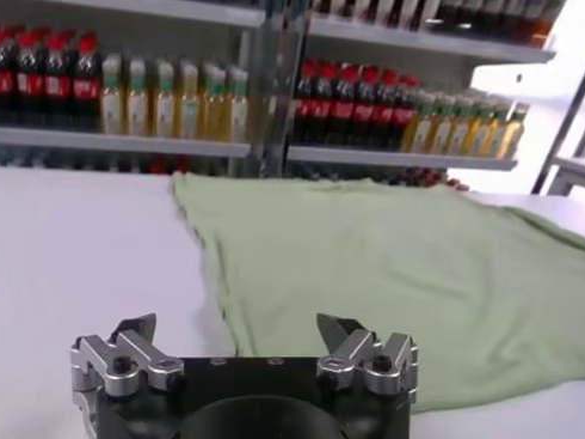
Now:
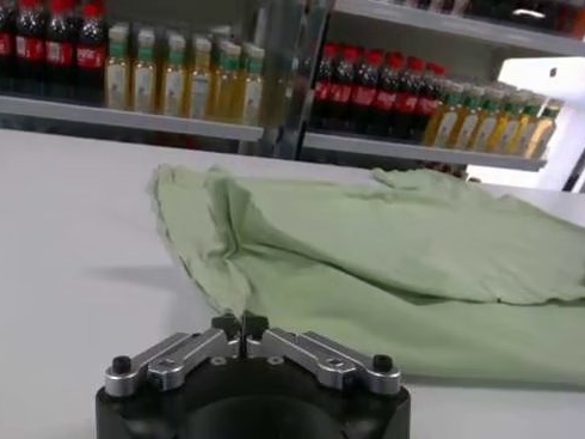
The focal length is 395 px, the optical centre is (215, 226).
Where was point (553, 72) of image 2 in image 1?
[519, 78]
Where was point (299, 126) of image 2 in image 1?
[282, 141]
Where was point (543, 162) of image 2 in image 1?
[515, 162]
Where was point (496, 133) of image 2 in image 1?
[468, 137]
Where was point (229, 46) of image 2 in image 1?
[215, 71]
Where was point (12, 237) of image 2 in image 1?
[39, 265]
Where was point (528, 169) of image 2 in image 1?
[501, 169]
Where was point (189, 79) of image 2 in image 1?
[178, 103]
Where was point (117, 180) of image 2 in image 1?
[119, 209]
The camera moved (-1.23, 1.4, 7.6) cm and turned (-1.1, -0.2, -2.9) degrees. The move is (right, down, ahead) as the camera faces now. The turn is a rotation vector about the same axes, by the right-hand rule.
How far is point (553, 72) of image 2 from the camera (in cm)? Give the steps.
Same point in image 1: (519, 78)
Lens distortion: small
Without the rotation = (519, 78) rotated by (1.1, 0.2, 2.9) degrees = (531, 85)
Parallax in x = 531 − 553 = -22 px
Pixels from centre = 531 − 215 = 316 px
Depth = (focal length × move right − pixels from centre × move ahead) ÷ parallax = (395 × (-1.23) − 316 × 7.6) ÷ (-22) = (-485.85 − 2401.6) ÷ (-22) = -2887.45 ÷ (-22) = 131.2 cm
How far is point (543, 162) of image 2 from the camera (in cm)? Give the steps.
Same point in image 1: (515, 162)
Lens distortion: small
Without the rotation = (515, 162) rotated by (1.1, 0.2, 2.9) degrees = (521, 169)
Parallax in x = 521 − 543 = -22 px
Pixels from centre = 521 − 215 = 306 px
Depth = (focal length × move right − pixels from centre × move ahead) ÷ parallax = (395 × (-1.23) − 306 × 7.6) ÷ (-22) = (-485.85 − 2325.6) ÷ (-22) = -2811.45 ÷ (-22) = 127.8 cm
